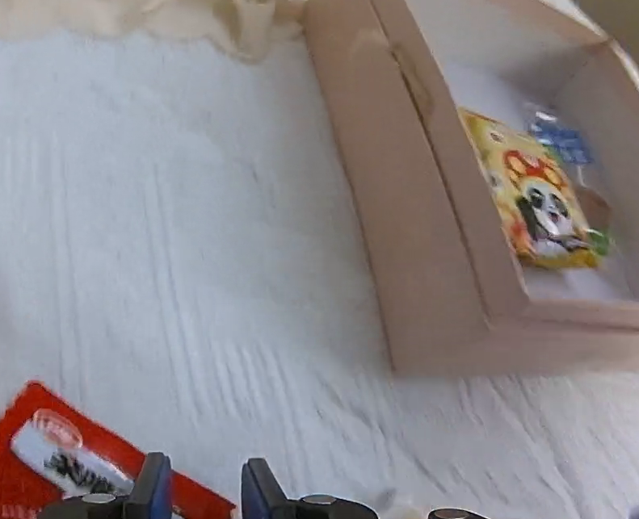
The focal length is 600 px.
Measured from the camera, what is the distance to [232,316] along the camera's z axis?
0.20 m

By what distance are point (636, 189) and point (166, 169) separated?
0.28 meters

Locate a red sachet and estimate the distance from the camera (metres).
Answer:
(70, 473), 0.147 metres

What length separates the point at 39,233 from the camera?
18.1 cm

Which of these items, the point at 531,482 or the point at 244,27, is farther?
the point at 244,27

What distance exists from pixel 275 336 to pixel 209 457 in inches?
1.91

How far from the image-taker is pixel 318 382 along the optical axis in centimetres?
20.3

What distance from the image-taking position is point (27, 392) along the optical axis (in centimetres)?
15.2

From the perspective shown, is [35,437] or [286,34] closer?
[35,437]

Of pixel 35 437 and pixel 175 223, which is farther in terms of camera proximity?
pixel 175 223

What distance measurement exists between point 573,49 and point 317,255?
0.24m

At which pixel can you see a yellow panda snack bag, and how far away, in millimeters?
[551,198], 282 millimeters

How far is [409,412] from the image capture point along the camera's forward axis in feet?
0.70

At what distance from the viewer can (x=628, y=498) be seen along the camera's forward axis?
0.26m

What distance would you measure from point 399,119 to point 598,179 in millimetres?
196

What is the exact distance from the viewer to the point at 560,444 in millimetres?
246

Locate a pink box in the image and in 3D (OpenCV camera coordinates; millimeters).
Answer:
[409, 158], at (34, -38, 223)

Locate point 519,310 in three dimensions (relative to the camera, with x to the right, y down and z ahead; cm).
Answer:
(6.1, 1.4, 17.8)

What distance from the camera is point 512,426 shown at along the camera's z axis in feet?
0.78

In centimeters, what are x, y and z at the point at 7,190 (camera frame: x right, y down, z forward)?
(-10.2, -2.5, 18.2)
